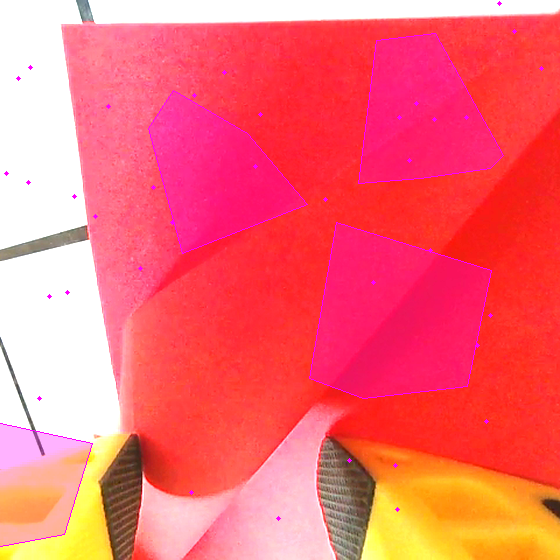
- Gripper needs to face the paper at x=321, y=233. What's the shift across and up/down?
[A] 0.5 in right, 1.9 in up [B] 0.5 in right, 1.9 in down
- [A]
